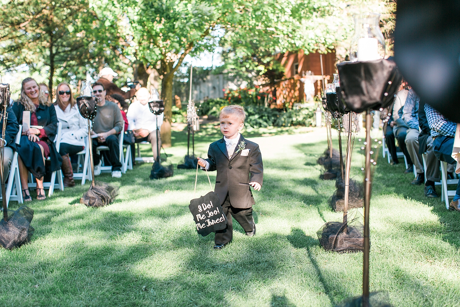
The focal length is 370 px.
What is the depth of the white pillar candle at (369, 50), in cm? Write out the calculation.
Opposite edges: (368, 37), (368, 60)
Actual size ≈ 11.6 cm
Size in the image = 60 - 37 = 23 px
Distance = focal length * actual size / size in the image = 370 * 11.6 / 23 = 186.6 cm
